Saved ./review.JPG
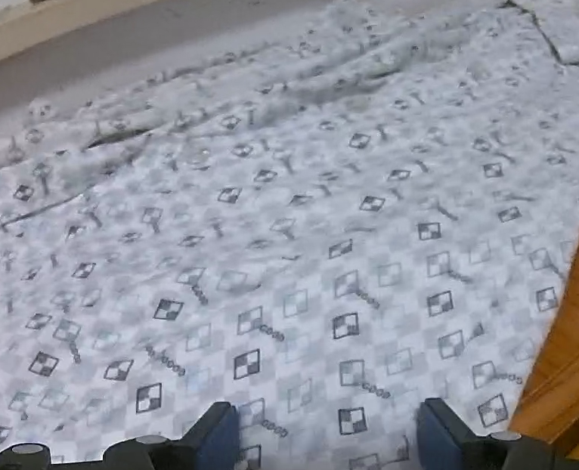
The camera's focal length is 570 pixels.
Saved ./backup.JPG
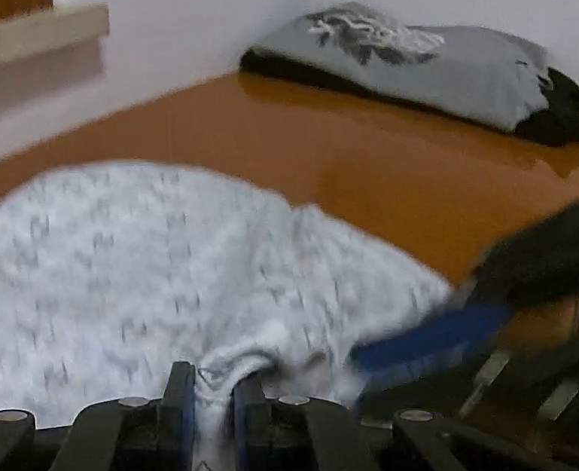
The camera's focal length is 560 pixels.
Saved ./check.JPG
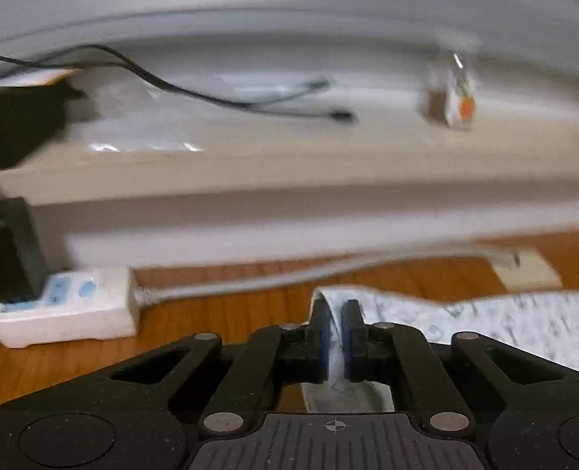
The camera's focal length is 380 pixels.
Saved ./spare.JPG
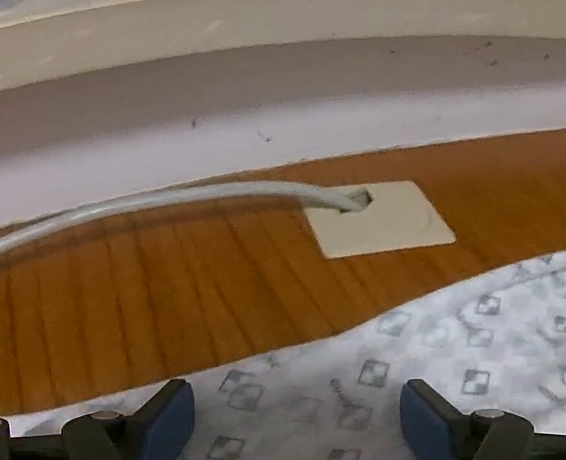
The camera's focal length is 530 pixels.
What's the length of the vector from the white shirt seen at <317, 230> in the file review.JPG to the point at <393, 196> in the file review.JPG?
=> 0.042 metres
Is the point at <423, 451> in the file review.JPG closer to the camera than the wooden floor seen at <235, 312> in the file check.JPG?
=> yes
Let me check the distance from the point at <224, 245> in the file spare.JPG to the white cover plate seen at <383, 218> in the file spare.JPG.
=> 0.081 metres
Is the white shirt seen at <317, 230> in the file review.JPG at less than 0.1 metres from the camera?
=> no
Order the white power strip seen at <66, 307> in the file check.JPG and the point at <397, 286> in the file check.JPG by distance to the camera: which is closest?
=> the white power strip seen at <66, 307> in the file check.JPG
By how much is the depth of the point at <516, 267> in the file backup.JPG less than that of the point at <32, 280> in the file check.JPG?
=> 0.033 metres
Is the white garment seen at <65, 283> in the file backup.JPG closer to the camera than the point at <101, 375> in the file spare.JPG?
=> no
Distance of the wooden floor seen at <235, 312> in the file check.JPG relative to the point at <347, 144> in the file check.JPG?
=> 0.147 metres
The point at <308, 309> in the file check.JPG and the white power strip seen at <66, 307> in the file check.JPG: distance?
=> 0.178 metres
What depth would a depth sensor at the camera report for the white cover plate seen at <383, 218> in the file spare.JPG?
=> 0.265 metres
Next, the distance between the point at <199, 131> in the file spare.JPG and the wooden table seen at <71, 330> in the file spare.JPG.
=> 0.124 metres
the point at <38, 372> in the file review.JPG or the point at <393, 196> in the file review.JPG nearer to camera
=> the point at <38, 372> in the file review.JPG
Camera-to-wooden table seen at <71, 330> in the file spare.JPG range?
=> 0.200 metres
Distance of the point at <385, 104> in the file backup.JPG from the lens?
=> 0.585 metres
